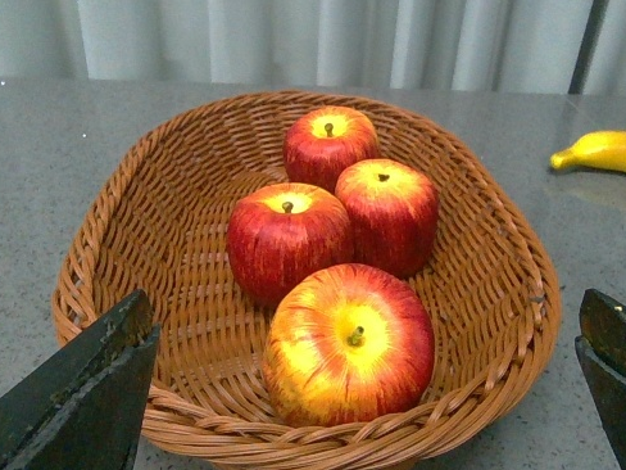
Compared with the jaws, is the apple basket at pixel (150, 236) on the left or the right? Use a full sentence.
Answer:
From the hand's current position, the apple basket is to the left.
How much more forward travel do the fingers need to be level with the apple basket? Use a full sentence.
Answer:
The approach depth from the fingertips to the apple basket is about 18.4 centimetres.
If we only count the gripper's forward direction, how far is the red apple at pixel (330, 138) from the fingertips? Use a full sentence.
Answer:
The fingertips would draw even with the red apple at pixel (330, 138) after a forward move of 24.6 centimetres.
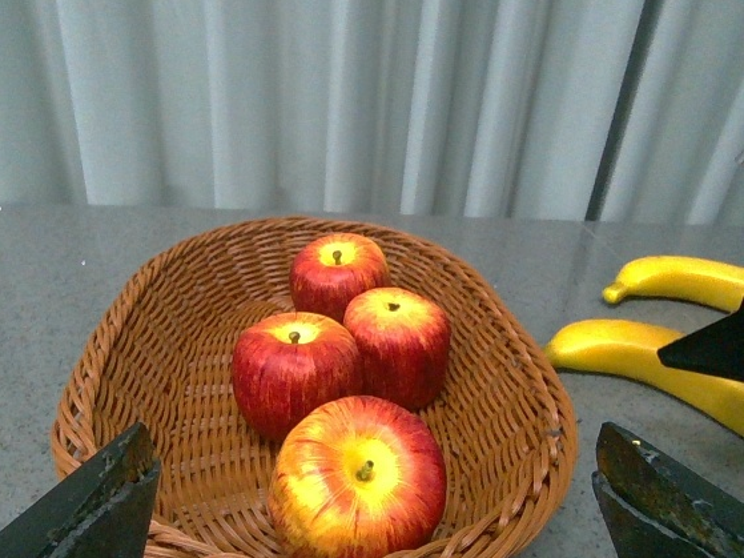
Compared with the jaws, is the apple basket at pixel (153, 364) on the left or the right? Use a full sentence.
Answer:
From the hand's current position, the apple basket is to the left.
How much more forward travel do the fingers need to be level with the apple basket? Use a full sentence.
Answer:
The approach depth from the fingertips to the apple basket is about 18.9 centimetres.
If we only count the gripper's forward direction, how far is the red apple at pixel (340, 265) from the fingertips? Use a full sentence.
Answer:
The fingertips would draw even with the red apple at pixel (340, 265) after a forward move of 24.7 centimetres.
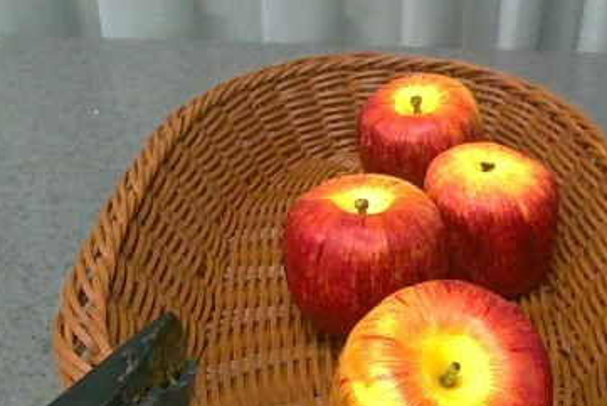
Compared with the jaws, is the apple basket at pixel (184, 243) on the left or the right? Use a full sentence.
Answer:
From the hand's current position, the apple basket is to the left.
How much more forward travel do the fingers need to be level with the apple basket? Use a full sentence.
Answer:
The approach depth from the fingertips to the apple basket is about 18.6 centimetres.
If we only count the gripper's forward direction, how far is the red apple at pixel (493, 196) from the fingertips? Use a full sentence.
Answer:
The fingertips would draw even with the red apple at pixel (493, 196) after a forward move of 17.8 centimetres.
